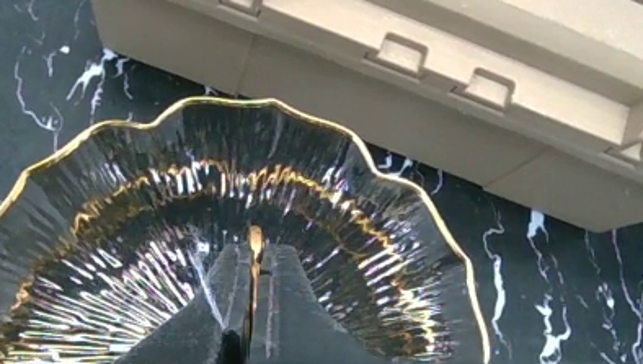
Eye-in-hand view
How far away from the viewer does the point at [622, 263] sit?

About 56.6 cm

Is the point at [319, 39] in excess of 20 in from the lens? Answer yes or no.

No

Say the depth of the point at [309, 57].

About 42.2 cm

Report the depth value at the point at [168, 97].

About 51.1 cm

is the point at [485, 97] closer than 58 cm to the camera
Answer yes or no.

Yes

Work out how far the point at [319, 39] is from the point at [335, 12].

About 1.8 cm

